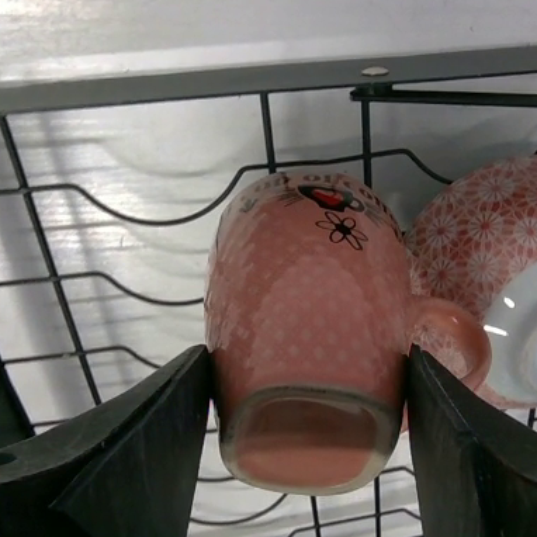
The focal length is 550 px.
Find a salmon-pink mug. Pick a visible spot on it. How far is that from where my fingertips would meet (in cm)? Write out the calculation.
Where the fingertips would meet: pixel (307, 362), depth ~ 14.9 cm
Salmon-pink mug: pixel (305, 312), depth ~ 13.8 cm
Ahead = object depth - fingertip depth = 13.8 - 14.9 = -1.1 cm
Right of the fingertips ~ 0.0 cm
Down from the fingertips ~ -1.4 cm
Distance = sqrt(ahead**2 + right**2 + down**2) = sqrt((-1.1)**2 + 0.0**2 + (-1.4)**2) = 1.8 cm
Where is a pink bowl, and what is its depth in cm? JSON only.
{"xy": [527, 270], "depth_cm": 20.0}
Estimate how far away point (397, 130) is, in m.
0.217
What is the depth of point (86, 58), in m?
0.201
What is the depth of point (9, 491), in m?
0.055
